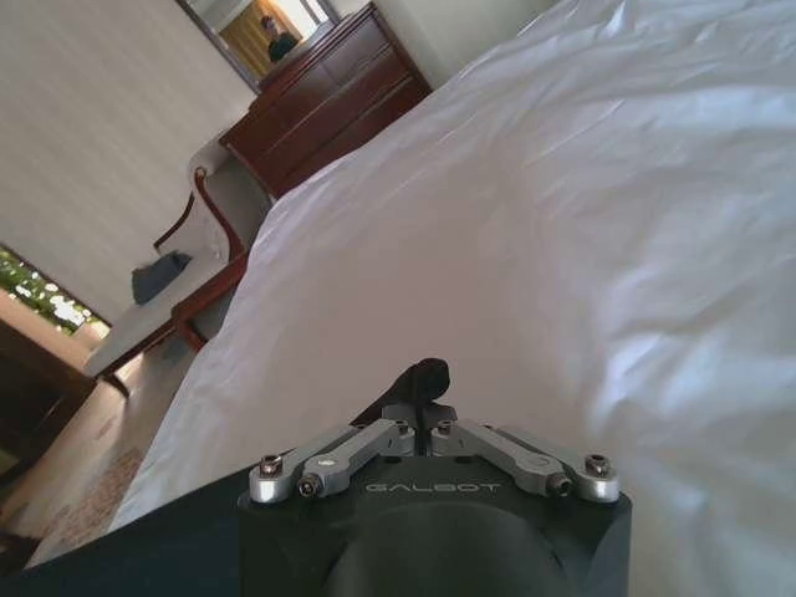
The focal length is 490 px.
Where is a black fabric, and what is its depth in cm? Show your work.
Position in the image: (151, 279)
Opposite edges: (133, 291), (182, 254)
Size in the image = √((182 − 133)² + (291 − 254)²) = 61 px
True size ≈ 43.3 cm
Distance from the camera = focal length × true size / size in the image = 490 × 43.3 / 61 = 347.8 cm
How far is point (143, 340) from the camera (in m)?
3.281
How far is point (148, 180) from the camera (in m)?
3.425
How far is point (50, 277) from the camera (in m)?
3.849
